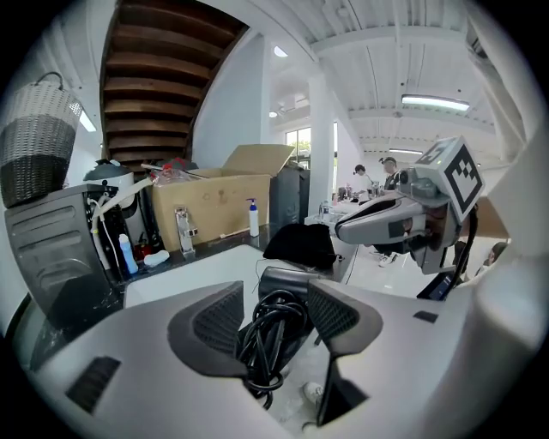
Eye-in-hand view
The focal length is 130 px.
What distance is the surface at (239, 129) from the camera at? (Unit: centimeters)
The depth is 101.1 cm.
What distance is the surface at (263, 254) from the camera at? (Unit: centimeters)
The depth is 41.6 cm.
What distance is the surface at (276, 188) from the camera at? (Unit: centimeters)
The depth is 122.0 cm.
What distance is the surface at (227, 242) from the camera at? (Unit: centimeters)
The depth is 51.8 cm.
